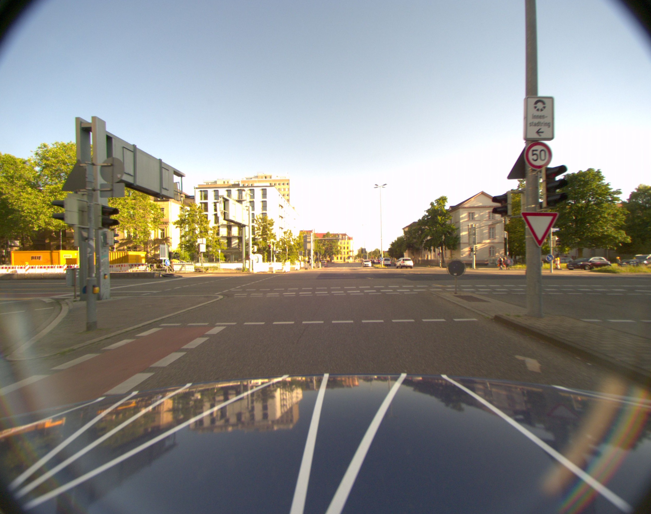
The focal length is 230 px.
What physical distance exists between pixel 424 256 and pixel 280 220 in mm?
47139

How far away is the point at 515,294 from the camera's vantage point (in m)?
9.62

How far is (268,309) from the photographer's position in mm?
7517

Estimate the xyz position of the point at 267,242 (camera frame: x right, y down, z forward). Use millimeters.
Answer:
(-12051, -3403, 46074)

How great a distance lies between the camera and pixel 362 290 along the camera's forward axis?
11.3m

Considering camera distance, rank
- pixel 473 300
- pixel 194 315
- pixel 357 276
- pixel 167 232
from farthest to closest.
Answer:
pixel 167 232 > pixel 357 276 > pixel 473 300 > pixel 194 315

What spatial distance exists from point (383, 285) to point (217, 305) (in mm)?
8662

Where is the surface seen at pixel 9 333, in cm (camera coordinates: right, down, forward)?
(-790, 185, 570)

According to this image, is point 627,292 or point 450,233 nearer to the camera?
point 627,292

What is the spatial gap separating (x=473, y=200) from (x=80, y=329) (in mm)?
59254

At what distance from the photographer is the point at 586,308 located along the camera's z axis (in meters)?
6.98

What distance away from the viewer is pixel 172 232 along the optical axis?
48903mm

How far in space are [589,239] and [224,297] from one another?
56.3 meters

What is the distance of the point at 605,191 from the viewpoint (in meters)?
38.0

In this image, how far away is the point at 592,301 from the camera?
8.14m

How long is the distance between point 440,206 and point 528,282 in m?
43.1

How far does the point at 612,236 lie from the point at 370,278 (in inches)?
1748

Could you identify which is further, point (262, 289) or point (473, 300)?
point (262, 289)

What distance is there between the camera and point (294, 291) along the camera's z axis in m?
11.4

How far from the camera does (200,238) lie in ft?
130

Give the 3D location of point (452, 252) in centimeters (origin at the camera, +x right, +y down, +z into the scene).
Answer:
(2988, -177, 5442)

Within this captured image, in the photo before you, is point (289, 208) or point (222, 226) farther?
point (289, 208)

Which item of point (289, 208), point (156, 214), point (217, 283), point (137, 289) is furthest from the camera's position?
point (289, 208)
